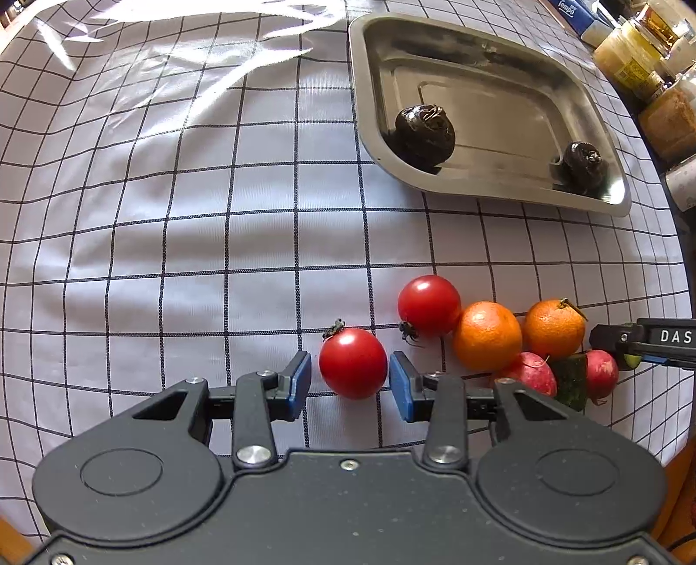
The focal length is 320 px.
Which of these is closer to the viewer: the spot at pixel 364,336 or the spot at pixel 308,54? The spot at pixel 364,336.
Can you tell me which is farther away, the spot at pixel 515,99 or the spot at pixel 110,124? The spot at pixel 515,99.
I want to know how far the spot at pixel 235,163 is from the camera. Approximately 19cm.
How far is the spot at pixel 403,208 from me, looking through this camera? Approximately 20cm.
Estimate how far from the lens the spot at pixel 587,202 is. Approximately 19cm.
